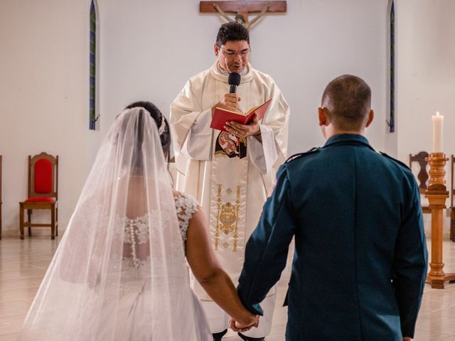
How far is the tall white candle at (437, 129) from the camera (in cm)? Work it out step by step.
Edge pixels: (437, 111), (437, 152)
Physical size ≈ 33.8 cm
Apparent size = 152 - 111 = 41 px
Focal length ≈ 600 px
Depth = focal length × physical size / apparent size = 600 × 33.8 / 41 = 494.6 cm
